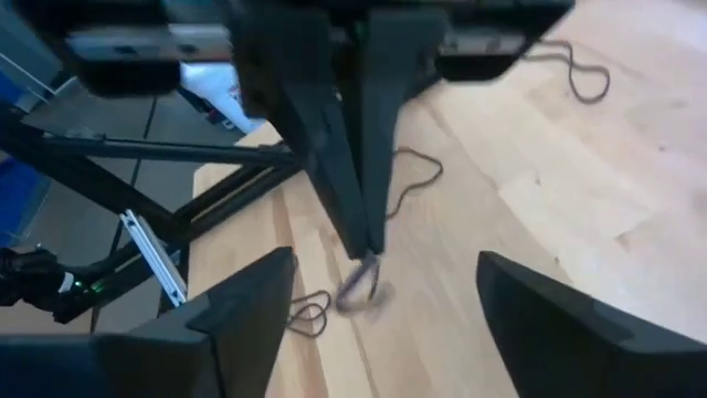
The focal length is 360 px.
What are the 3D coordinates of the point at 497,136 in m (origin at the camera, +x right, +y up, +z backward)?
(0.162, 0.073, -0.404)

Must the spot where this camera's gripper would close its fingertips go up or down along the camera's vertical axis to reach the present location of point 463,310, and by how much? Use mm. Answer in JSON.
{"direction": "down", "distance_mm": 78}

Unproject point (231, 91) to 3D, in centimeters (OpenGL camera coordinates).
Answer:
(-72.6, 64.9, -210.5)

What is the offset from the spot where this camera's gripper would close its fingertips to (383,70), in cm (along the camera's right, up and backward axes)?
(-0.1, 6.2, -0.8)

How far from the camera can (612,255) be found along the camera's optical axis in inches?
11.14

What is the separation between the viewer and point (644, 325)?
0.211 feet

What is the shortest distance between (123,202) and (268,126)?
271 mm

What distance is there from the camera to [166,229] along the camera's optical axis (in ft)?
1.788

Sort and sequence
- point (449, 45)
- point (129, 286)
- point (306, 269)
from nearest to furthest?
1. point (449, 45)
2. point (306, 269)
3. point (129, 286)

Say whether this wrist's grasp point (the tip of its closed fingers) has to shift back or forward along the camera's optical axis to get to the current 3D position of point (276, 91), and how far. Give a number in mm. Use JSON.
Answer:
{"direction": "forward", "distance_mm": 18}

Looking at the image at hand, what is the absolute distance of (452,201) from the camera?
1.261 ft

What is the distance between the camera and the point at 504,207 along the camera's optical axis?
35.2cm

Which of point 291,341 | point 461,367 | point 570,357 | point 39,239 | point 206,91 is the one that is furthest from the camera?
point 39,239

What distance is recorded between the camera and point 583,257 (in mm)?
292

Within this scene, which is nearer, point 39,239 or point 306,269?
point 306,269

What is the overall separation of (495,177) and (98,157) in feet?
1.574

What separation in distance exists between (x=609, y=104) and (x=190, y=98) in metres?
2.434

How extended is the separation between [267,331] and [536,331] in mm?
60

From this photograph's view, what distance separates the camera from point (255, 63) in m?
0.115

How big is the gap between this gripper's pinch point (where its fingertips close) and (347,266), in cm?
29.8

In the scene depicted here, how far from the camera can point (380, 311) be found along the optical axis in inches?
13.87

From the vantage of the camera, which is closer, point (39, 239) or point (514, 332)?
point (514, 332)

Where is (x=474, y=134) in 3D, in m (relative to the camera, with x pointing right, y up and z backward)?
(0.142, 0.079, -0.422)

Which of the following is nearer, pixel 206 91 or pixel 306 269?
pixel 306 269

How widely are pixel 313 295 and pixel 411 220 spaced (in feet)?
0.454

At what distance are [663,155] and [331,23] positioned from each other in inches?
12.98

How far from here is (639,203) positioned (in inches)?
11.61
